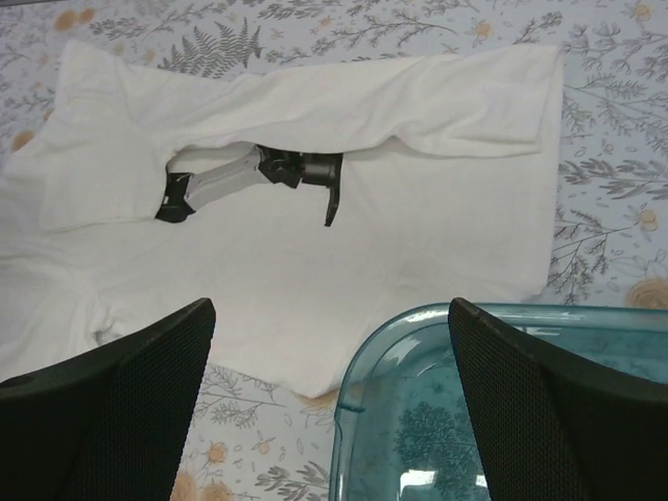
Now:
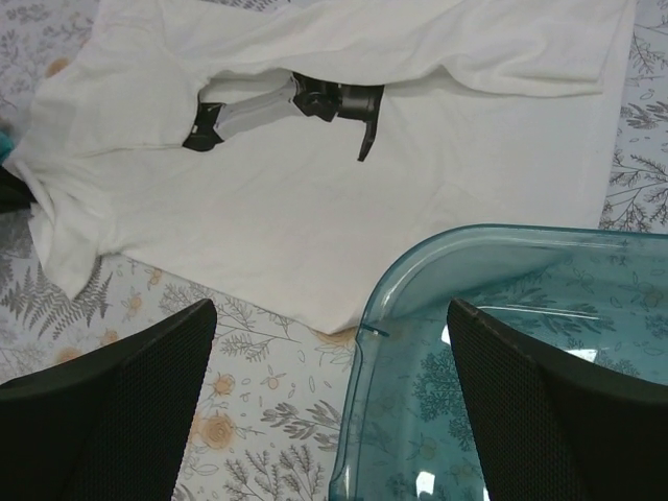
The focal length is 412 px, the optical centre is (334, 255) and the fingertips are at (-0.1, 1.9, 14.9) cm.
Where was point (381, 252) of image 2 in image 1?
[354, 315]
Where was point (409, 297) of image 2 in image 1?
[386, 362]
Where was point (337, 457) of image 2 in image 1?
out of view
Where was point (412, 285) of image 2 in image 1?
[389, 352]
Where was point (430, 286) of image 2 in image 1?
[405, 349]
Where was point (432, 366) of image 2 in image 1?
[409, 422]
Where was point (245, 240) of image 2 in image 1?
[225, 310]
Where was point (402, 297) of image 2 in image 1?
[379, 364]
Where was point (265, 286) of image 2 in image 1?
[248, 354]
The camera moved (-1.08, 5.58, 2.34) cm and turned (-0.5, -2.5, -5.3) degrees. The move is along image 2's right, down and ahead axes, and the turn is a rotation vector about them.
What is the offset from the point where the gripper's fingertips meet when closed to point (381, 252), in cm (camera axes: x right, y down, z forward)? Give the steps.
In image 1: (354, 315)
Lens distortion: small
Corrected for the turn = (354, 315) rotated by (0.5, 2.5, 5.3) degrees = (367, 314)
Parallax in y = 314 − 252 = 62 px
Pixels from centre = 314 − 255 = 59 px
Depth = (focal length × move down − pixels from centre × move ahead) ÷ parallax = (412 × 5.58 − 59 × 2.34) ÷ 62 = (2298.96 − 138.06) ÷ 62 = 2160.9 ÷ 62 = 34.9 cm
Right of the camera = (x − centre x) × depth ÷ focal length = (381 − 334) × 34.9 ÷ 412 = 4.0 cm
Down from the camera = (y − centre y) × depth ÷ focal length = (252 − 255) × 34.9 ÷ 412 = -0.3 cm
From the fingertips = (right, down, depth) − fingertips = (4.0, -0.3, 34.9) − (-0.1, 1.9, 14.9) = (4.1, -2.2, 20.0) cm
If I closed now, would that point be between the fingertips? no
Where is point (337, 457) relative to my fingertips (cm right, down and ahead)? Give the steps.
In image 1: out of view, so can't triangulate
Estimated depth ≈ 24.9 cm
Right of the camera ≈ 0.2 cm
Down from the camera ≈ 12.4 cm
From the fingertips = (right, down, depth) − fingertips = (0.2, 12.4, 24.9) − (-0.1, 1.9, 14.9) = (0.3, 10.5, 10.0) cm
If I closed now, would that point be between the fingertips? no
